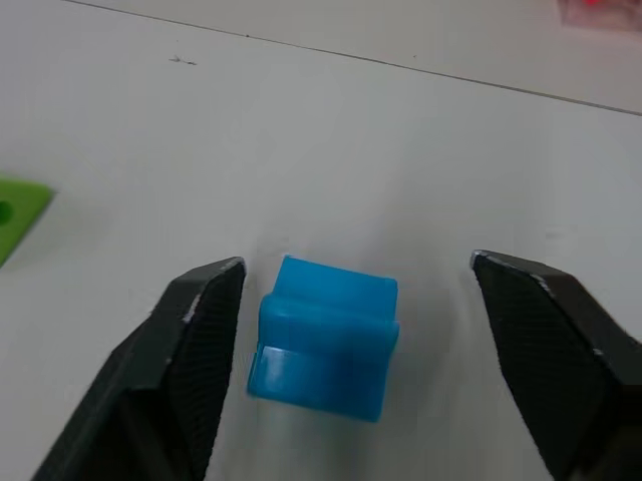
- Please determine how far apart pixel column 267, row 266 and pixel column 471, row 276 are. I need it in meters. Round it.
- Approximately 0.06 metres
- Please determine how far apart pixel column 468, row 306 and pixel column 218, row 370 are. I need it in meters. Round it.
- Approximately 0.07 metres
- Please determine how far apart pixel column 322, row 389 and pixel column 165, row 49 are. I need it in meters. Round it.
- Approximately 0.15 metres
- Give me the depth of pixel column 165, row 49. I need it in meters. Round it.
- Approximately 0.16 metres
